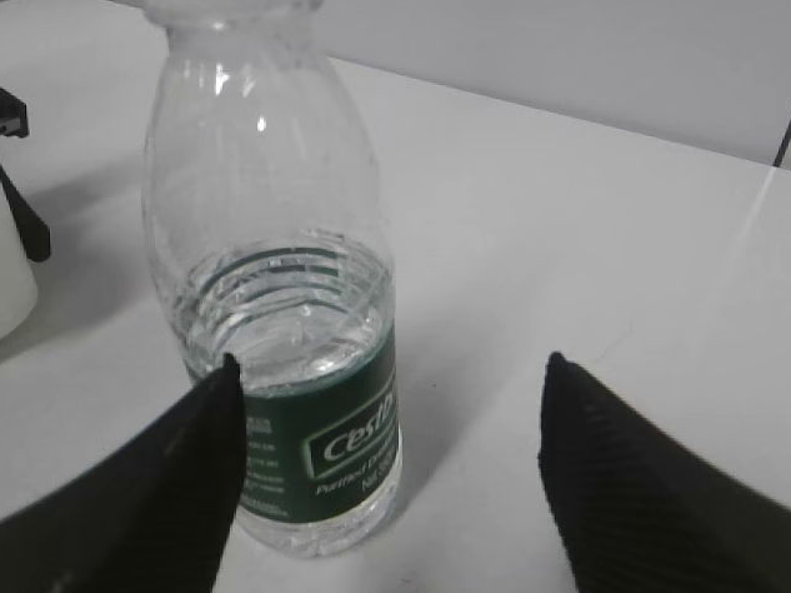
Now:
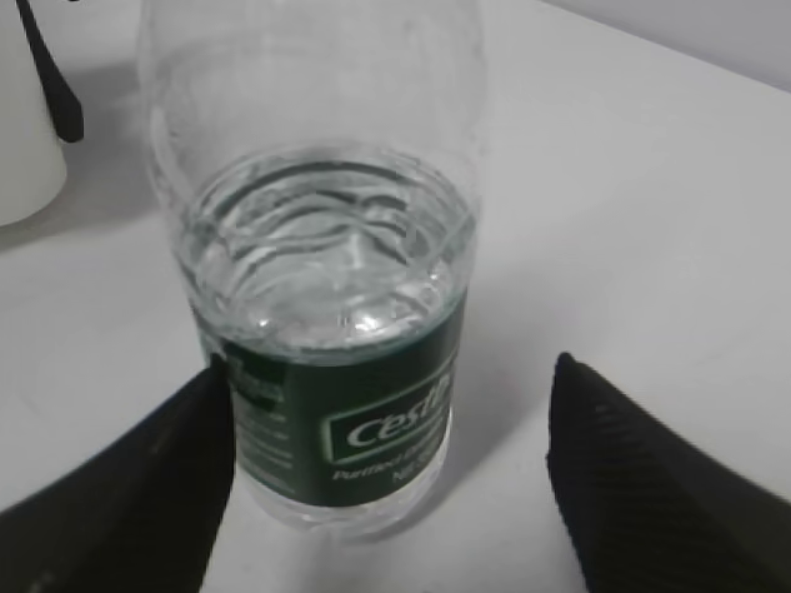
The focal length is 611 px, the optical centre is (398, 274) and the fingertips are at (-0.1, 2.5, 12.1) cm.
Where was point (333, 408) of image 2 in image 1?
[309, 430]
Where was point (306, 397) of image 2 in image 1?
[288, 424]
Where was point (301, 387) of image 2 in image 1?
[283, 416]
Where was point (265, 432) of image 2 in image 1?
[260, 463]
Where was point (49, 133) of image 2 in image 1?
[20, 256]
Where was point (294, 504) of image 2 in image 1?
[287, 527]
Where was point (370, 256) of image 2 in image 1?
[318, 312]
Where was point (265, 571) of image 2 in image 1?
[269, 592]
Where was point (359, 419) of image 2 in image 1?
[330, 436]
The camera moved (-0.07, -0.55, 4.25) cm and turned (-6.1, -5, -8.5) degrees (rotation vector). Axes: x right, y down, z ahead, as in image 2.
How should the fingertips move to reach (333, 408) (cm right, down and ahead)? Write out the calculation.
Match in image 1: (309, 430)
Lens distortion: small
Corrected for the turn = (309, 430) rotated by (6.1, 5, 8.5) degrees = (347, 351)
Parallax in y = 351 - 408 = -57 px
Pixels from centre = 351 - 274 = 77 px
Depth = (focal length * move down - pixels from centre * move ahead) / parallax = (611 * (-0.55) - 77 * 4.25) / (-57) = (-336.05 - 327.25) / (-57) = -663.3 / (-57) = 11.6 cm
Right of the camera = (x - centre x) * depth / focal length = (333 - 398) * 11.6 / 611 = -1.2 cm
Down from the camera = (y - centre y) * depth / focal length = (408 - 274) * 11.6 / 611 = 2.5 cm
Offset = (right, down, depth) - fingertips = (-1.2, 2.5, 11.6) - (-0.1, 2.5, 12.1) = (-1.1, 0.0, -0.5) cm
Between the fingers? yes
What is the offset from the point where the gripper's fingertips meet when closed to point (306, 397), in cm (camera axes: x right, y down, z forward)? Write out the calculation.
Match in image 1: (288, 424)
Lens distortion: small
Corrected for the turn = (288, 424) rotated by (6.1, 5, 8.5) degrees = (328, 342)
Parallax in y = 342 - 397 = -55 px
Pixels from centre = 342 - 274 = 68 px
Depth = (focal length * move down - pixels from centre * move ahead) / parallax = (611 * (-0.55) - 68 * 4.25) / (-55) = (-336.05 - 289) / (-55) = -625.05 / (-55) = 11.4 cm
Right of the camera = (x - centre x) * depth / focal length = (306 - 398) * 11.4 / 611 = -1.7 cm
Down from the camera = (y - centre y) * depth / focal length = (397 - 274) * 11.4 / 611 = 2.3 cm
Offset = (right, down, depth) - fingertips = (-1.7, 2.3, 11.4) - (-0.1, 2.5, 12.1) = (-1.6, -0.2, -0.7) cm
Between the fingers? yes
